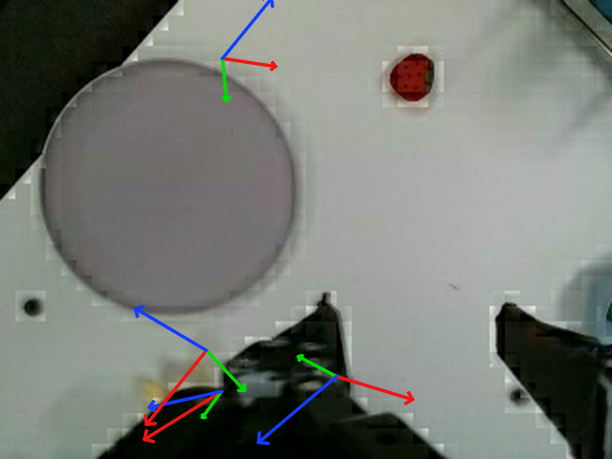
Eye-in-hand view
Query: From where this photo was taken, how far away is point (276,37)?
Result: 51.6 cm
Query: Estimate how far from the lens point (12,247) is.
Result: 52.4 cm
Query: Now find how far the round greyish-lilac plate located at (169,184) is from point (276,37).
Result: 15.9 cm
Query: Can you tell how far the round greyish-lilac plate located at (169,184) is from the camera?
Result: 50.5 cm
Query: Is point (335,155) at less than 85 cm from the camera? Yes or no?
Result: Yes
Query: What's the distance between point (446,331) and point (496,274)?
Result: 6.7 cm
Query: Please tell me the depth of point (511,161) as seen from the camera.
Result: 52.5 cm
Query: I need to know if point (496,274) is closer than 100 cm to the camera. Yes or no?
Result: Yes
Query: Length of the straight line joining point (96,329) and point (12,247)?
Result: 10.5 cm
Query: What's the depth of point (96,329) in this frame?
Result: 52.0 cm
